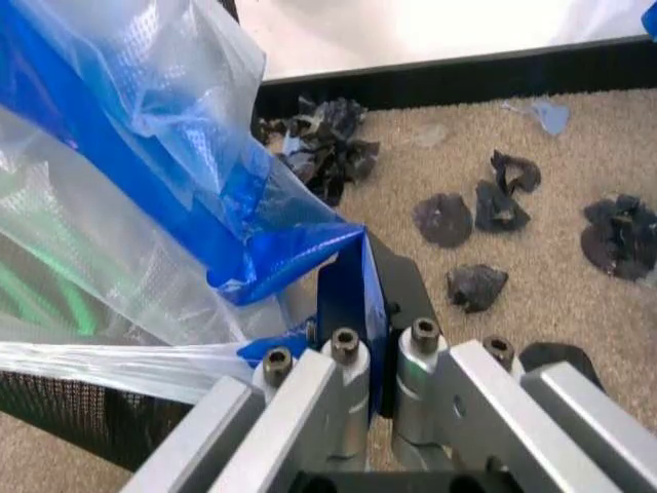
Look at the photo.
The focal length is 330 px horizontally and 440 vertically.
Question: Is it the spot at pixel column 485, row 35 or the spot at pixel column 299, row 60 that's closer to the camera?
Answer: the spot at pixel column 485, row 35

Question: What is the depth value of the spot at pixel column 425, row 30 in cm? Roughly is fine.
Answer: 43 cm

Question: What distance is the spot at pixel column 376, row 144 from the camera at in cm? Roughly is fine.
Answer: 44 cm

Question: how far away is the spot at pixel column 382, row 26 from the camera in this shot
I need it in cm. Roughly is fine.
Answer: 44 cm

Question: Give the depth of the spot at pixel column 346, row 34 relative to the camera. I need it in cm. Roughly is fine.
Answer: 45 cm

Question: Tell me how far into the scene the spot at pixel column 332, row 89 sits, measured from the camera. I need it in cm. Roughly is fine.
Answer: 50 cm

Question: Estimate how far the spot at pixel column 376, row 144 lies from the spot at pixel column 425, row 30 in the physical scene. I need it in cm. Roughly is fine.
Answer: 13 cm

